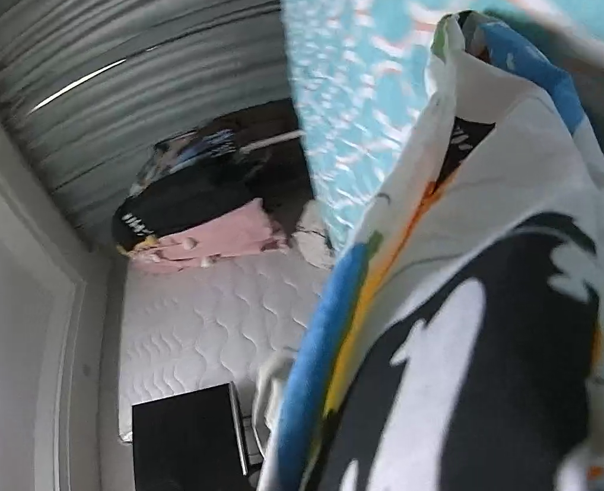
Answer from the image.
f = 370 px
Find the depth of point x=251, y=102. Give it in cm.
215.3

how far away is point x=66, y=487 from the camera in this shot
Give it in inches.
52.8

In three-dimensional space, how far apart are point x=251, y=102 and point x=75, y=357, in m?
1.970

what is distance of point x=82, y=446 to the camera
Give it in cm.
165.3

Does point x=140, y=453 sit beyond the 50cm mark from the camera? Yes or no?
Yes.

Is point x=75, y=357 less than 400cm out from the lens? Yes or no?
Yes.

